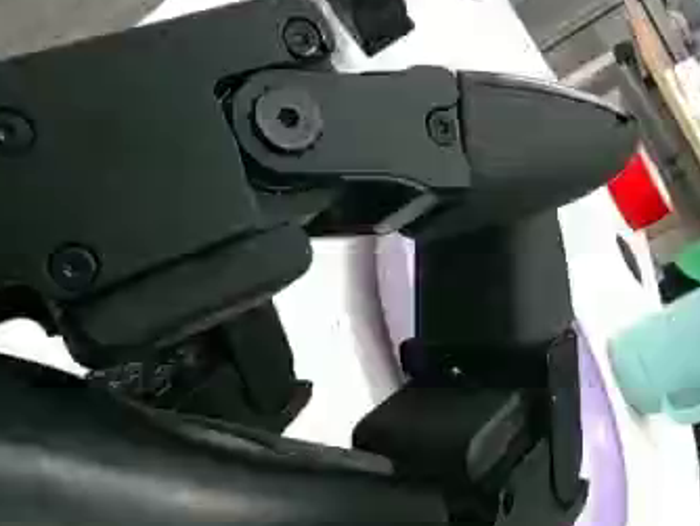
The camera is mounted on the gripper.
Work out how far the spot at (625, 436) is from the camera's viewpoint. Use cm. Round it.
I'd estimate 52 centimetres.
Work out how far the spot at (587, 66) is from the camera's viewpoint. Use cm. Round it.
I'd estimate 203 centimetres.
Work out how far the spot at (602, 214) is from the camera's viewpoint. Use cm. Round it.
I'd estimate 78 centimetres.
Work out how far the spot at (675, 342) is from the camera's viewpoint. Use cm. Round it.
I'd estimate 54 centimetres.
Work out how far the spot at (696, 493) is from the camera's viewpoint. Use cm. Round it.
I'd estimate 59 centimetres.
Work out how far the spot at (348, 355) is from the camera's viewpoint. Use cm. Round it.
I'd estimate 30 centimetres.
